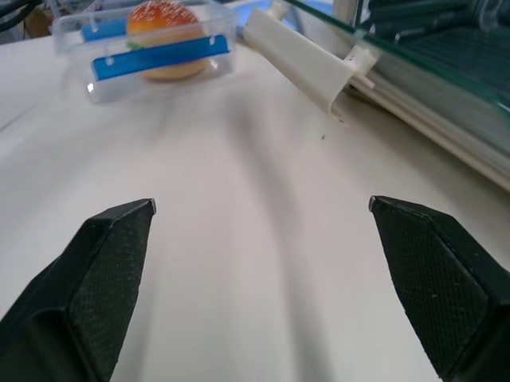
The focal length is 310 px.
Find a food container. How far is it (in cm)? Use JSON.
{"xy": [152, 48], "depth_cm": 33.4}
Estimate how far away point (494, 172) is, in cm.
19.8
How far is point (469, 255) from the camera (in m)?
0.06
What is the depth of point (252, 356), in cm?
14.5
